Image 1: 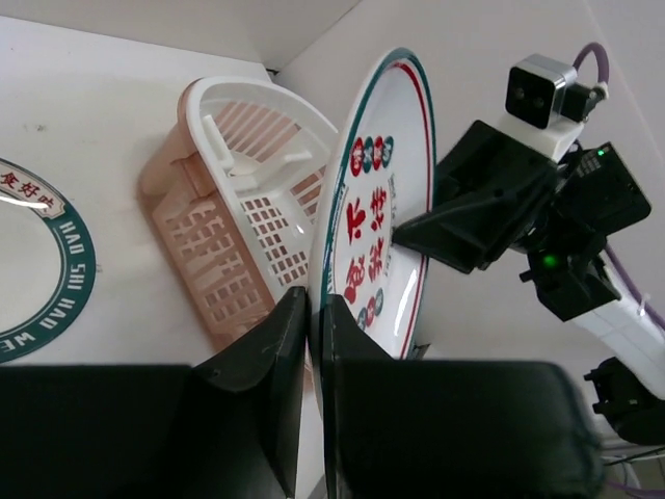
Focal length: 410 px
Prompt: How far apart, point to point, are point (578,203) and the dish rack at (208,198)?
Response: around 33.7 cm

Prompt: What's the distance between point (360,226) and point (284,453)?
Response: around 16.0 cm

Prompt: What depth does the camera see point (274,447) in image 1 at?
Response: around 6.3 cm

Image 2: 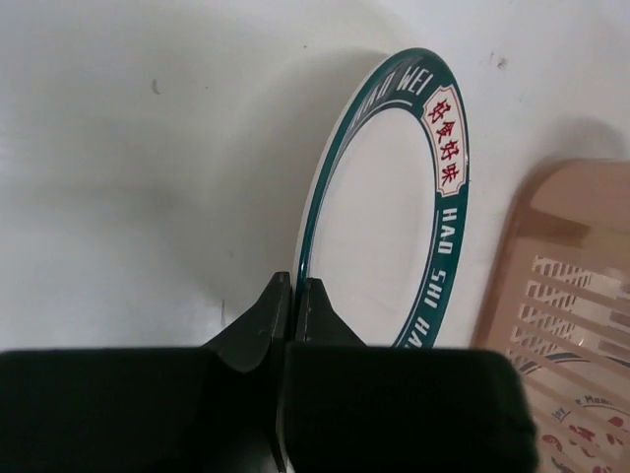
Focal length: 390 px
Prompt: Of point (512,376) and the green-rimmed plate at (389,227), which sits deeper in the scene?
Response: the green-rimmed plate at (389,227)

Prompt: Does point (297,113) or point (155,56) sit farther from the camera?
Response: point (297,113)

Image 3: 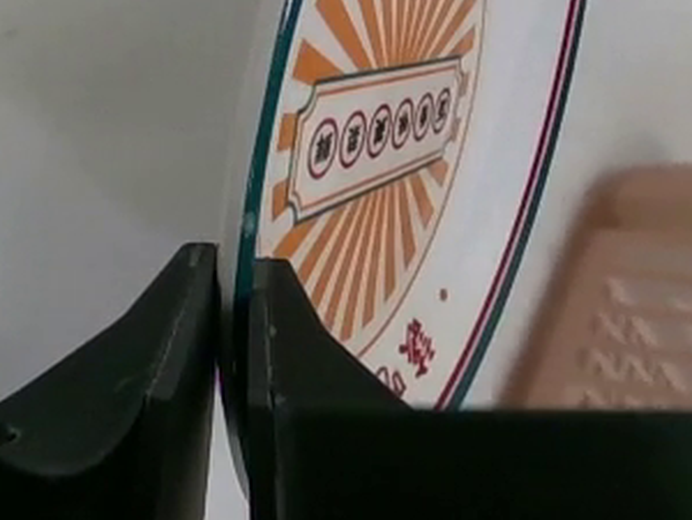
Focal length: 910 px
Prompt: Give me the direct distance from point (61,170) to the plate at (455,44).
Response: around 13.8 cm

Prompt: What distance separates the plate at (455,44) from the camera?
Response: around 21.9 cm

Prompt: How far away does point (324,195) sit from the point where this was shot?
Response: around 19.2 cm

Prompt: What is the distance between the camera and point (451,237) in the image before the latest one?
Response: around 28.5 cm

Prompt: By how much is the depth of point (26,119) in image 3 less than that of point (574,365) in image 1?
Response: 55.8 cm

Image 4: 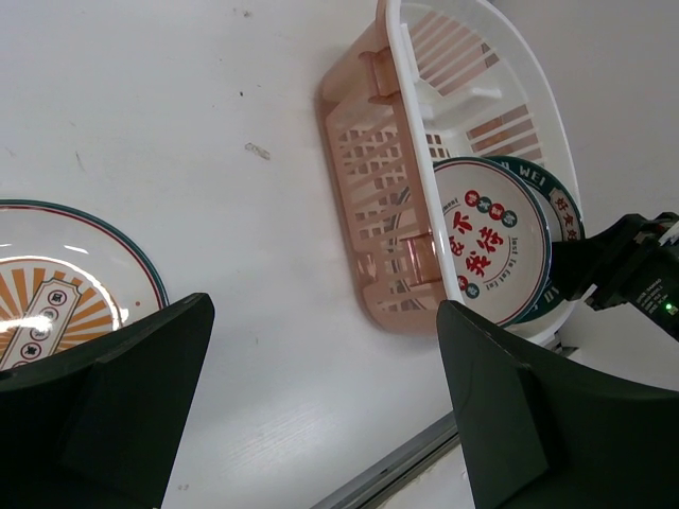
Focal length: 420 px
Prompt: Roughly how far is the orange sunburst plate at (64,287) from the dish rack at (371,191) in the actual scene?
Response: around 29.7 cm

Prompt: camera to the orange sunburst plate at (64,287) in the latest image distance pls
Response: around 32.6 cm

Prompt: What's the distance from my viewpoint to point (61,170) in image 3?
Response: around 28.6 cm

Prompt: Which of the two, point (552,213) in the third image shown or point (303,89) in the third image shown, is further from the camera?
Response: point (552,213) in the third image shown

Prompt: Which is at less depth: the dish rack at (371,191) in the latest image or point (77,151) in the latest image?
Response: point (77,151) in the latest image

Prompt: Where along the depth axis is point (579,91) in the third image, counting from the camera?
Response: around 54.2 cm

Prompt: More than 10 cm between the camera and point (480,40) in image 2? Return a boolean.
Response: true

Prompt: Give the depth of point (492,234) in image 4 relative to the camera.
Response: around 45.4 cm

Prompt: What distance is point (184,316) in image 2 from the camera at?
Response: around 18.9 cm

